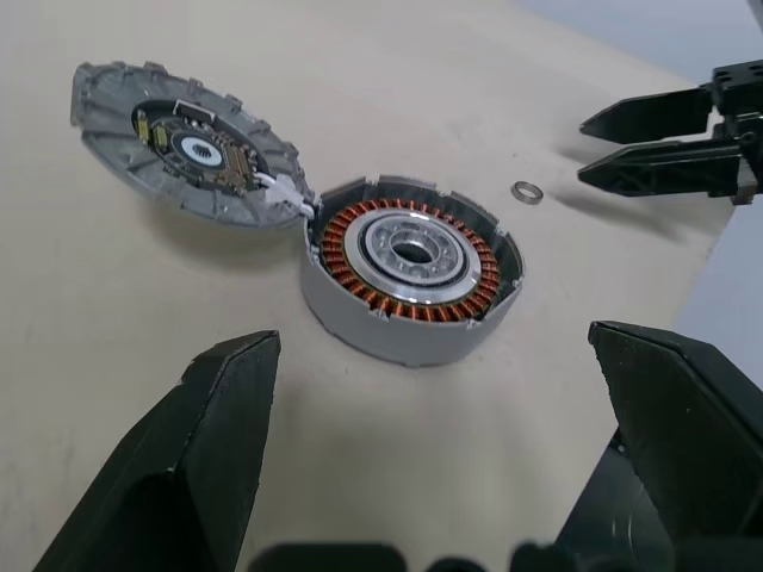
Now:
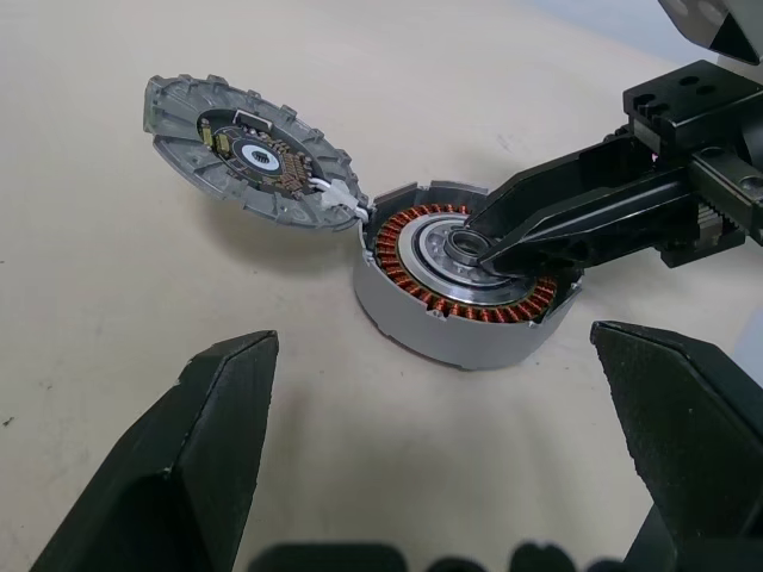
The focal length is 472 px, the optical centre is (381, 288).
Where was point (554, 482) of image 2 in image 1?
[493, 474]
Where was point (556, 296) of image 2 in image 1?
[498, 292]
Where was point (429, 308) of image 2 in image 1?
[372, 307]
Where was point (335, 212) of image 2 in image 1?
[279, 210]
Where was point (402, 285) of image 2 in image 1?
[346, 284]
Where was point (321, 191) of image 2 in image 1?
[265, 187]
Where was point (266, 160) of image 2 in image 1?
[208, 154]
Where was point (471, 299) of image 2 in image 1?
[415, 298]
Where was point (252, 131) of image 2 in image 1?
[193, 123]
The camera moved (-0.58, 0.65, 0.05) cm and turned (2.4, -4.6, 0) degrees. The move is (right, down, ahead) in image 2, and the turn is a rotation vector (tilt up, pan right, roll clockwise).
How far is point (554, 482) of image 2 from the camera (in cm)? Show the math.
Match in image 1: (493, 474)
Lens distortion: small
With the camera's turn undone = (493, 474) rotated by (-2.4, 4.6, 0) degrees = (536, 502)
Parallax in y = 502 − 482 = 20 px
Pixels from centre = 502 − 288 = 214 px
Depth = (focal length × move down − pixels from centre × move ahead) / parallax = (472 × 0.65 − 214 × 0.05) / 20 = (306.8 − 10.7) / 20 = 296.1 / 20 = 14.8 cm
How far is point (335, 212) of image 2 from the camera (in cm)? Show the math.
Match in image 1: (279, 210)
Lens distortion: small
With the camera's turn undone = (279, 210) rotated by (-2.4, 4.6, 0) degrees = (319, 231)
Parallax in y = 231 − 212 = 19 px
Pixels from centre = 231 − 288 = -57 px
Depth = (focal length × move down − pixels from centre × move ahead) / parallax = (472 × 0.65 − (-57) × 0.05) / 19 = (306.8 − (-2.85)) / 19 = 309.65 / 19 = 16.3 cm
